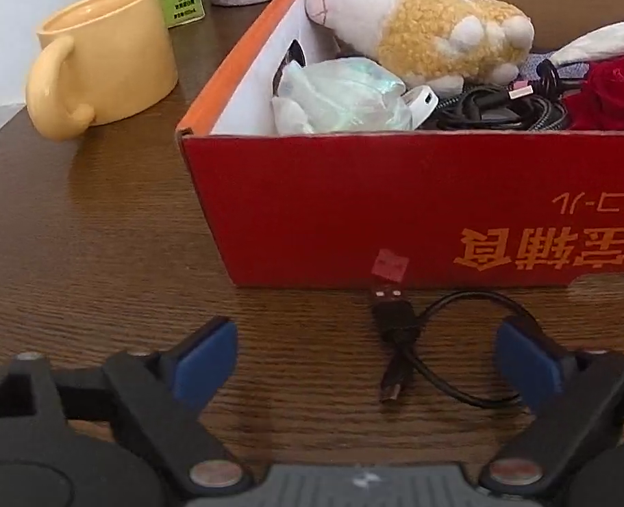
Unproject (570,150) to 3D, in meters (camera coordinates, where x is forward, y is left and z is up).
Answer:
(0.130, -0.073, 0.028)

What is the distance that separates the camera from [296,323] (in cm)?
18.7

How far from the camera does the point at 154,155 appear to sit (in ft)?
0.959

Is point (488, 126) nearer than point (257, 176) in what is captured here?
No

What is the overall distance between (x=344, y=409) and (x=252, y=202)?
73 millimetres

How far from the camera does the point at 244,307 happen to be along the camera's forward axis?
0.196 metres

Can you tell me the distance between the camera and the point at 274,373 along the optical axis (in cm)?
17.3

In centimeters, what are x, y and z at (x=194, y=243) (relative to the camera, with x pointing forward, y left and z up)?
(22.8, 5.4, 0.4)

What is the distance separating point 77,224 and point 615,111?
0.868ft

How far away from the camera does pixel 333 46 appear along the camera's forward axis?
332 millimetres

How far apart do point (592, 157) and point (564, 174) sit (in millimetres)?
10

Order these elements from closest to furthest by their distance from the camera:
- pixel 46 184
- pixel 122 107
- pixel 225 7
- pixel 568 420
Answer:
pixel 568 420 → pixel 46 184 → pixel 122 107 → pixel 225 7

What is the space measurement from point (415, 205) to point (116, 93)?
0.253 meters

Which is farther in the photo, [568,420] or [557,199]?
[557,199]

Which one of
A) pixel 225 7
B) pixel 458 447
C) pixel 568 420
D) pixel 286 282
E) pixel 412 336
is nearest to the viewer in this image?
pixel 568 420

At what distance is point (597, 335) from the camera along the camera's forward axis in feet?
0.517

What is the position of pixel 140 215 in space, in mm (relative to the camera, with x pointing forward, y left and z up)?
(250, 87, 18)

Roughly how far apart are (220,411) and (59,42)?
0.831 feet

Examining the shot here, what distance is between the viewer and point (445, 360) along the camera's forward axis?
6.48 inches

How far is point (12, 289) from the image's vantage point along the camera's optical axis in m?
0.223

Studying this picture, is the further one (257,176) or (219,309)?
(219,309)

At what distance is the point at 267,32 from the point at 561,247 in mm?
164

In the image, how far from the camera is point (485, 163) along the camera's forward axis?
0.139m
